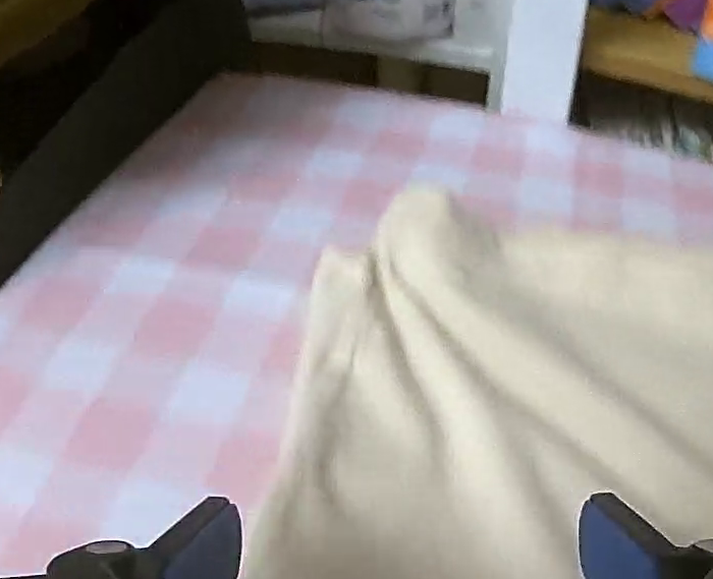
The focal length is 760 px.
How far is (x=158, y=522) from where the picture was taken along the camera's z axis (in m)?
0.21

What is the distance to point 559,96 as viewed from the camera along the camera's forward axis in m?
0.40

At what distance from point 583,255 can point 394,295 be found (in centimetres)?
7.9

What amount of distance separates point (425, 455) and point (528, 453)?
0.03m

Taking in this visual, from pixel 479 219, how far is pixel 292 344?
0.09 metres

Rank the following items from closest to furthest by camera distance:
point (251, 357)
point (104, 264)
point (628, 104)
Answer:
1. point (251, 357)
2. point (104, 264)
3. point (628, 104)

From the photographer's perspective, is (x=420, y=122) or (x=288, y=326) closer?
(x=288, y=326)

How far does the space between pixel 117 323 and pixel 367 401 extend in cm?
10.5

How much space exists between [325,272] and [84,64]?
168 millimetres

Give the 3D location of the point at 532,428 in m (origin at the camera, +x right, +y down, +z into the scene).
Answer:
(0.054, 0.043, 0.228)

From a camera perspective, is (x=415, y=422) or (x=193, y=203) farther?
(x=193, y=203)

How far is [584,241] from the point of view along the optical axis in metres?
0.30

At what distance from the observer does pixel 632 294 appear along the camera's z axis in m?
0.28

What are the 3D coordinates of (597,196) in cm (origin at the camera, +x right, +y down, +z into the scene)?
(11.4, -4.5, 35.0)

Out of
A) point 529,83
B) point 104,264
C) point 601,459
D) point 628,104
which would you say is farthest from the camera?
point 628,104

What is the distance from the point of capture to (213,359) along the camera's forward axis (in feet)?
0.87

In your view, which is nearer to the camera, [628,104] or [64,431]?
[64,431]

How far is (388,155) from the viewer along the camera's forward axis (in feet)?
1.22

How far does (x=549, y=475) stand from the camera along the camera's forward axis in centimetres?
21.4

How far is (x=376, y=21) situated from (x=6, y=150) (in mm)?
254

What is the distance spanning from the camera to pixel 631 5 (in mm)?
428

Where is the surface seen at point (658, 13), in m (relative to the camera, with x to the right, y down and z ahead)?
(0.187, -0.177, 0.432)

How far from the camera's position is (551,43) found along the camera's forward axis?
378 mm
